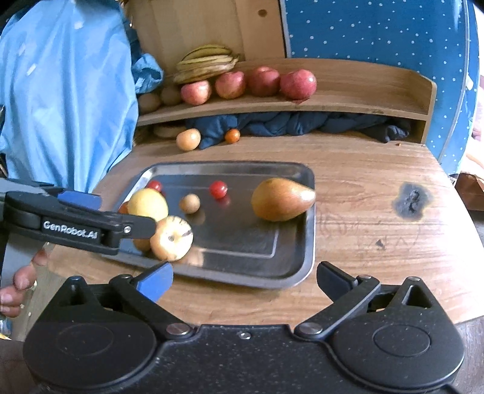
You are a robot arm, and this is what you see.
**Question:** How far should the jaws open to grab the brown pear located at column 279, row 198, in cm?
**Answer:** 7.0

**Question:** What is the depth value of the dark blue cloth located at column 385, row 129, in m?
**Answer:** 0.355

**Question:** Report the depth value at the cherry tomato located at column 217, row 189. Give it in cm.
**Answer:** 31.4

